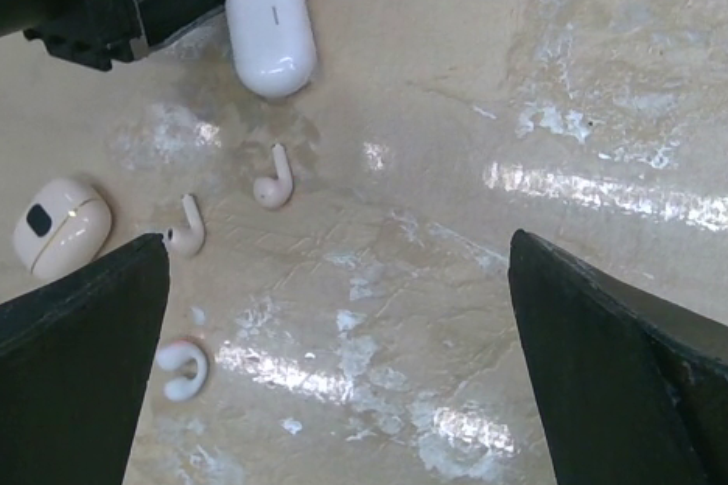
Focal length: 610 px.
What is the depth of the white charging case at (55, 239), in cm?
30.8
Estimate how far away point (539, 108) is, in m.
0.264
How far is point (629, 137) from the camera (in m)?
0.250
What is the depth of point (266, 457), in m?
0.278
